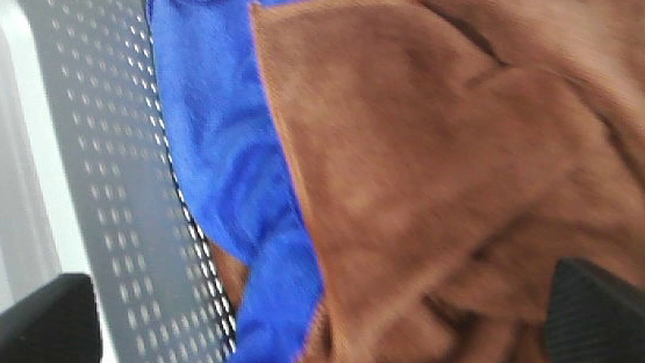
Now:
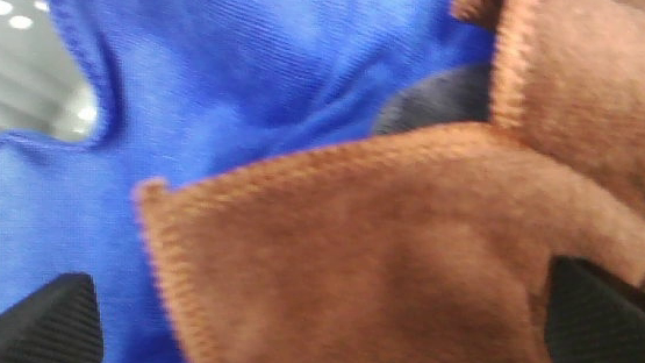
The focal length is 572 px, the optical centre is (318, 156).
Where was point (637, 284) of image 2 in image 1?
[471, 77]
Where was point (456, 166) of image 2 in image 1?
[390, 12]
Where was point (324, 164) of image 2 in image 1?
[329, 4]
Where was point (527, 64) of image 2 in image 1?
out of view
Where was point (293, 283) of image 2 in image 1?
[312, 62]
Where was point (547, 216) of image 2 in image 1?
[431, 40]
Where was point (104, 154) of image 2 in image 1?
[212, 7]
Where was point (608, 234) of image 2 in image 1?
[459, 52]
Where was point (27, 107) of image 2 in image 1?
out of view
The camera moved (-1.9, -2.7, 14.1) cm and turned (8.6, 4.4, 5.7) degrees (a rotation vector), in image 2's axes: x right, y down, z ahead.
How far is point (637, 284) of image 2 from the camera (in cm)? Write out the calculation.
Match in image 1: (471, 77)
Lens distortion: small
With the camera's turn undone = (471, 77) rotated by (-8.6, -4.4, -5.7) degrees = (419, 152)
Parallax in x = 419 − 637 = -218 px
Pixels from centre = 419 − 318 = 101 px
Depth = (focal length × move right − pixels from centre × move ahead) / parallax = (572 × (-1.9) − 101 × 14.1) / (-218) = (-1086.8 − 1424.1) / (-218) = -2510.9 / (-218) = 11.5 cm
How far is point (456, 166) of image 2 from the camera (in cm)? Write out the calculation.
Match in image 1: (390, 12)
Lens distortion: small
With the camera's turn undone = (390, 12) rotated by (-8.6, -4.4, -5.7) degrees = (334, 97)
Parallax in x = 334 − 456 = -122 px
Pixels from centre = 334 − 318 = 16 px
Depth = (focal length × move right − pixels from centre × move ahead) / parallax = (572 × (-1.9) − 16 × 14.1) / (-122) = (-1086.8 − 225.6) / (-122) = -1312.4 / (-122) = 10.8 cm
